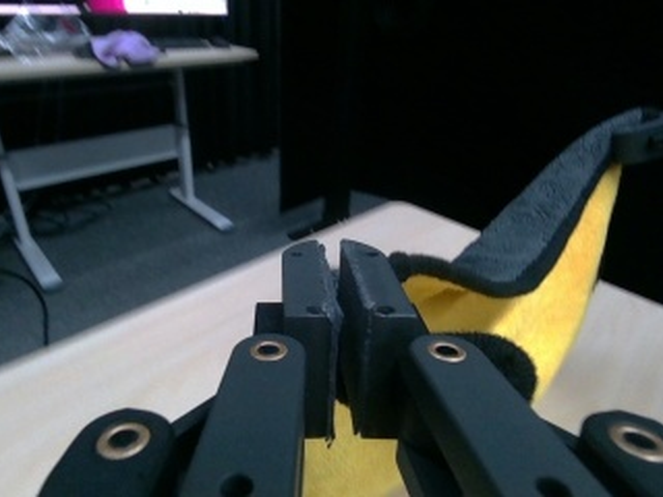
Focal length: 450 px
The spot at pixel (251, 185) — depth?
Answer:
2.5 m
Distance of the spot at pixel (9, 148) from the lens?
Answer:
1.7 m
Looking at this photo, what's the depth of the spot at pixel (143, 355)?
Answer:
0.4 m
